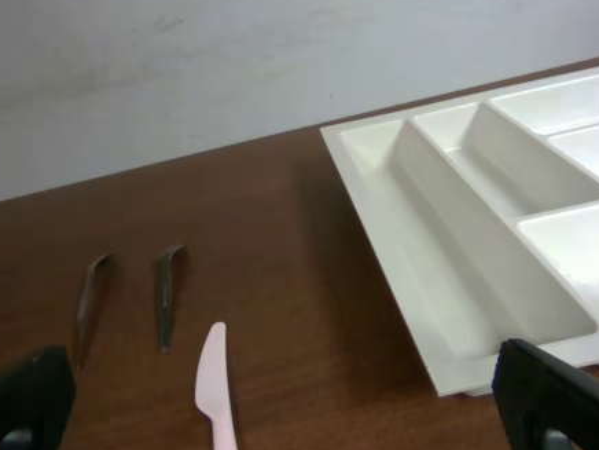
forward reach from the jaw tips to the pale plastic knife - 140 millimeters
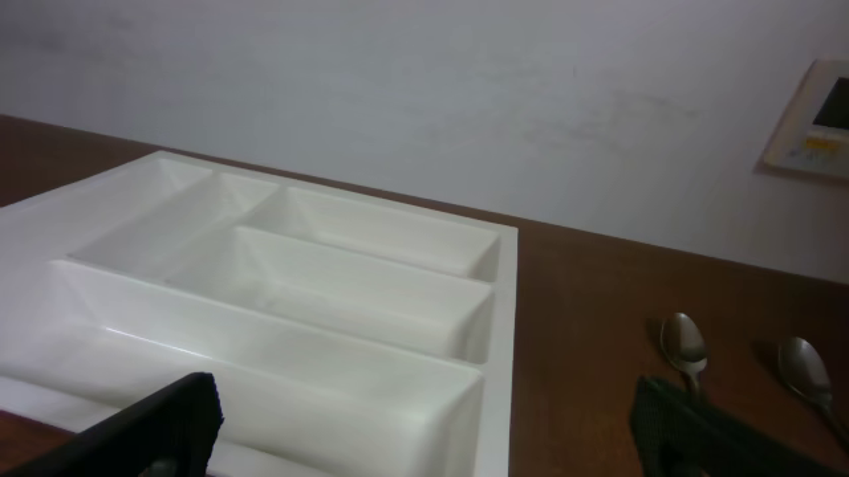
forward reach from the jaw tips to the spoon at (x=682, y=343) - 242 millimeters
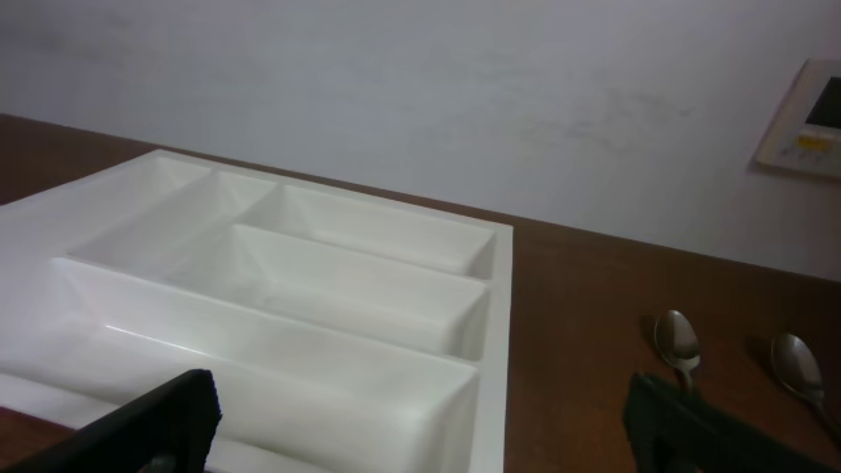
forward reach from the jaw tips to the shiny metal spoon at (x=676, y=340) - 242 millimeters
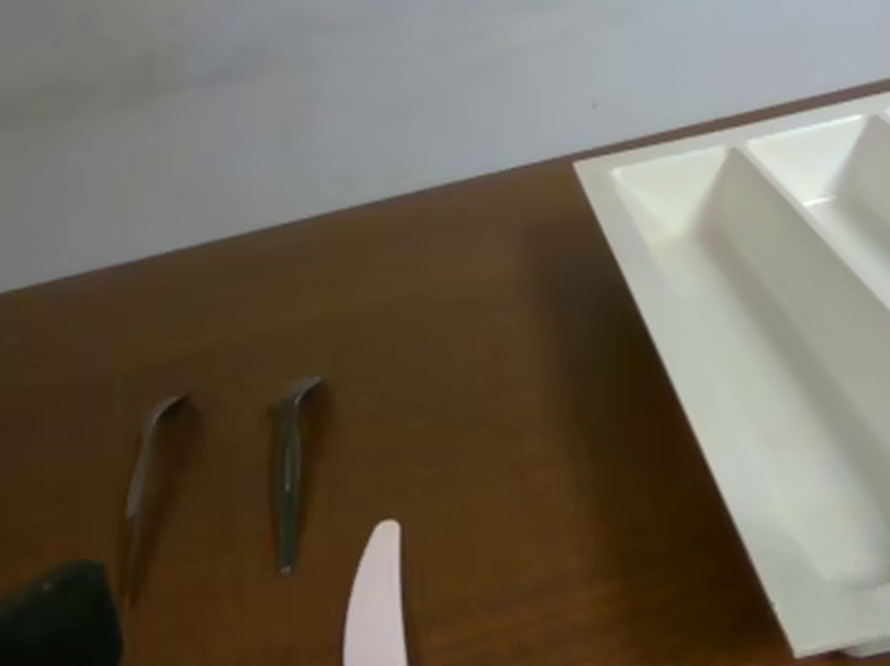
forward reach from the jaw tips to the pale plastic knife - 138 millimeters
